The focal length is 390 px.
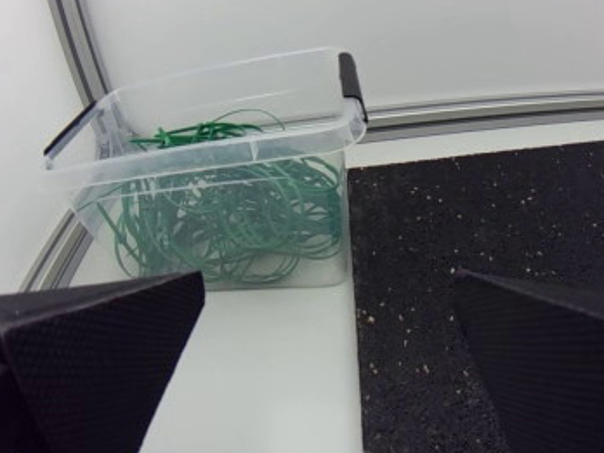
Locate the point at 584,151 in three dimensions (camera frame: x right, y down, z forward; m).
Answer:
(0.379, -0.090, 0.424)

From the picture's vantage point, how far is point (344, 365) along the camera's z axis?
30.5 cm

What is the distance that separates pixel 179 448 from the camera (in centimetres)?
26.7

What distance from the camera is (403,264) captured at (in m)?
0.359

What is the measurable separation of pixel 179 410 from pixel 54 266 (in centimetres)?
25.4

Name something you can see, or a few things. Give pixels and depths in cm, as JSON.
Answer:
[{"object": "bin", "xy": [224, 155], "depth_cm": 25.4}]

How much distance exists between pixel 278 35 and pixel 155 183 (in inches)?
12.93

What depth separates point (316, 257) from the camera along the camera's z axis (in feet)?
1.124

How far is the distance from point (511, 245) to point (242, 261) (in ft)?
0.839

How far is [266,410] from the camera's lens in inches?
11.27

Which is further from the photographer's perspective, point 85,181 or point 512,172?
point 512,172

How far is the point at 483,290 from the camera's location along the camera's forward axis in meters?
0.095

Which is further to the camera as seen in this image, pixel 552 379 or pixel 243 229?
pixel 243 229

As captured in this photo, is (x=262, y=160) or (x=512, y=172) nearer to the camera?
(x=262, y=160)

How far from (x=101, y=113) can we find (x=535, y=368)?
17.72 inches

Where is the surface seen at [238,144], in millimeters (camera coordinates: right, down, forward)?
(-42, -52, 250)

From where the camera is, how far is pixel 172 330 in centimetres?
9.8

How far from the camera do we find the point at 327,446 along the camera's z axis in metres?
0.255
